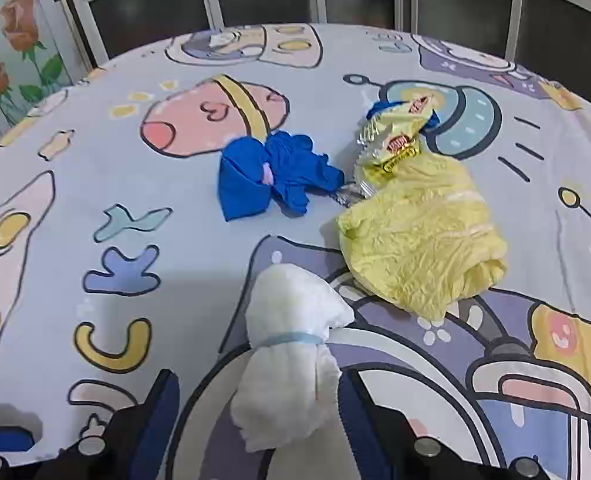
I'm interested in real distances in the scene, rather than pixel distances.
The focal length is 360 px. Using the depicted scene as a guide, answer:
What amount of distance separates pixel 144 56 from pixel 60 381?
51.5 cm

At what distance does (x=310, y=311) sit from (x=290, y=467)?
0.069 metres

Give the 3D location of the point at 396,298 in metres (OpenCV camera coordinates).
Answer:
(0.049, 0.027, 0.169)

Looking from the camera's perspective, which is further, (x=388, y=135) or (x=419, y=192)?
(x=388, y=135)

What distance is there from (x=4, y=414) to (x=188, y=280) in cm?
14.3

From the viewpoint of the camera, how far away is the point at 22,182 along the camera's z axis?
295 mm

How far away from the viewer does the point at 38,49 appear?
1.385 m

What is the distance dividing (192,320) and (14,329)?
0.132 m

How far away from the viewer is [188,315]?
18.5 centimetres

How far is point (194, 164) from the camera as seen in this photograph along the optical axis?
27.6cm

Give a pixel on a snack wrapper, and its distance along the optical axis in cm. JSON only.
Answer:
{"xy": [393, 149], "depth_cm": 21.7}

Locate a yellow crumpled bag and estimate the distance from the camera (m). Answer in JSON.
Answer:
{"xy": [423, 243], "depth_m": 0.167}

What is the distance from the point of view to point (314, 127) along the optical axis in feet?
0.984

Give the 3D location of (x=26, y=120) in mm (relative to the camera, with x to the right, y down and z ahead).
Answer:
(-382, -192, 398)

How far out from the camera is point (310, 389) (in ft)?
0.438

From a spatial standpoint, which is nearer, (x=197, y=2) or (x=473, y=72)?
(x=473, y=72)

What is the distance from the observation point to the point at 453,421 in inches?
5.52

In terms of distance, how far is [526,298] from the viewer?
179mm

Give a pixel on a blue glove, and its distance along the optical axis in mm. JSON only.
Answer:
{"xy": [270, 175], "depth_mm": 223}

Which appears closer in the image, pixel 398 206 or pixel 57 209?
pixel 398 206
